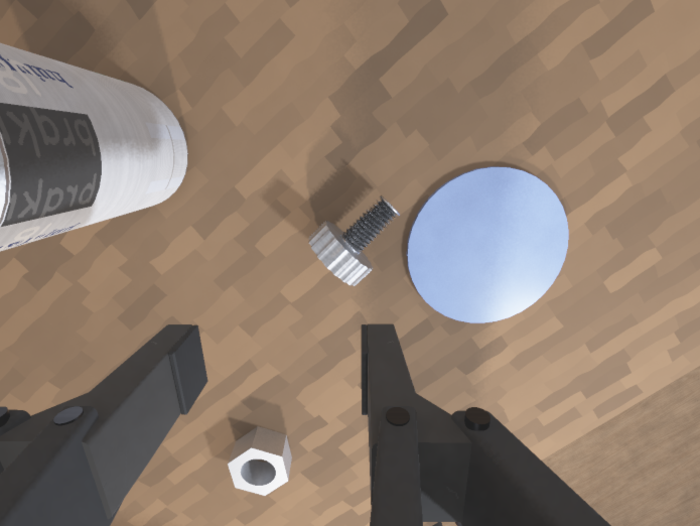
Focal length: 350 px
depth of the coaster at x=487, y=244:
21.9 cm
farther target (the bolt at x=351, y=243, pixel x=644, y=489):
pixel x=644, y=489
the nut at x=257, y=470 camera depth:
26.5 cm
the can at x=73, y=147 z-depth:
11.5 cm
